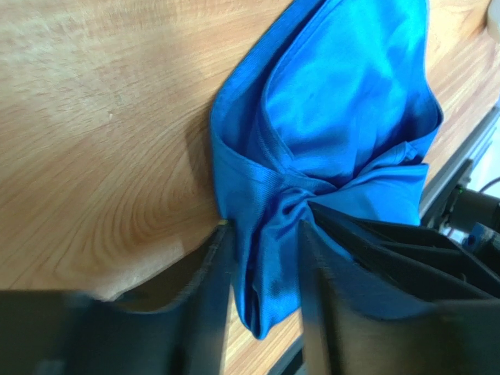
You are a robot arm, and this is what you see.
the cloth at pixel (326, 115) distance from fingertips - 2.8 in
